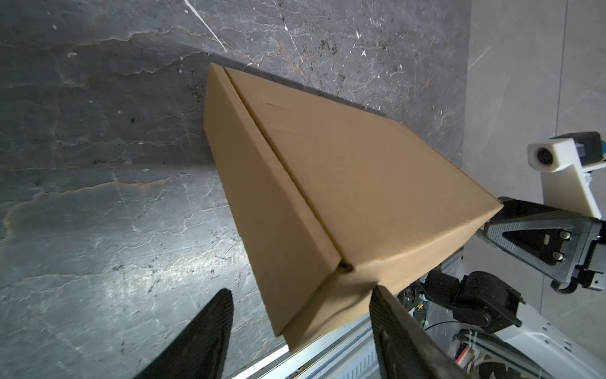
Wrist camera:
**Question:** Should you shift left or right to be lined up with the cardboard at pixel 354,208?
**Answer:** right

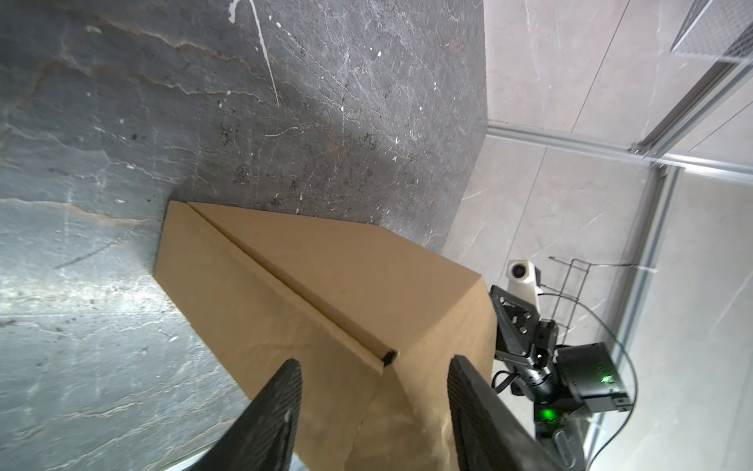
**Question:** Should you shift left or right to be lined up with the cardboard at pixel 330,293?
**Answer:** left

